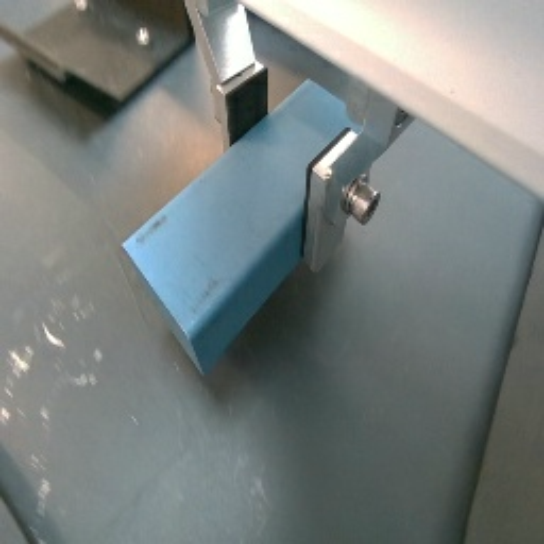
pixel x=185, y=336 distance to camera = 10.1 centimeters
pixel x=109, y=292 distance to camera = 16.6 centimeters
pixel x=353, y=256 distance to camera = 17.1 centimeters
